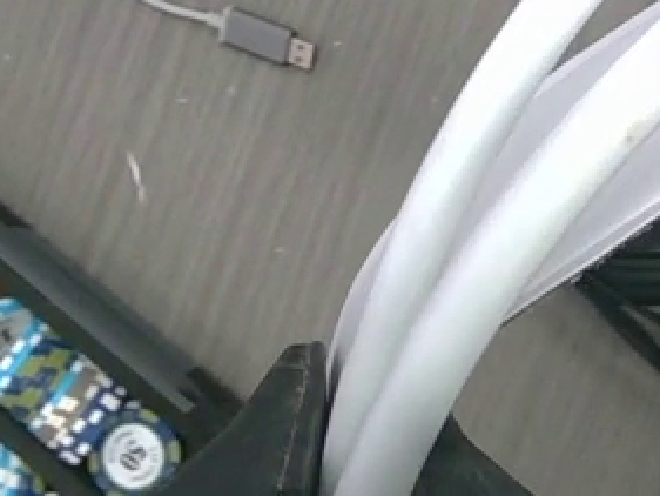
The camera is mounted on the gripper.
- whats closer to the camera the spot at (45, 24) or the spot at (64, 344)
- the spot at (64, 344)
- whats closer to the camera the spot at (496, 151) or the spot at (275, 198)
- the spot at (496, 151)
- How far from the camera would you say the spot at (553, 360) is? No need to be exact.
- 42 cm
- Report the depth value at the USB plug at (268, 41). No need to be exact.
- 46 cm
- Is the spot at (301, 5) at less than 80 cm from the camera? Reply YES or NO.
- YES
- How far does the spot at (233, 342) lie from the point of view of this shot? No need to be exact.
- 46 cm
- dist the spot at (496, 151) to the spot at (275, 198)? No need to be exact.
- 37 cm
